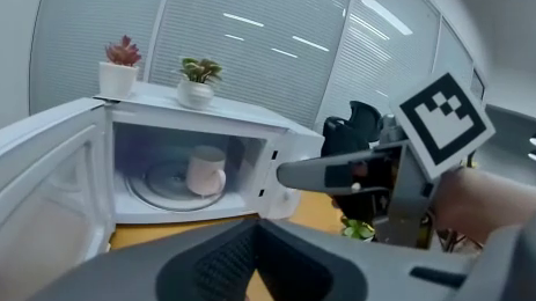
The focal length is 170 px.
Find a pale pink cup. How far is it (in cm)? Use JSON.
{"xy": [205, 171], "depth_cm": 35.4}
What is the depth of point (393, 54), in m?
1.09
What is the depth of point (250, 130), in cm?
33.1
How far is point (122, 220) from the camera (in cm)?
26.0
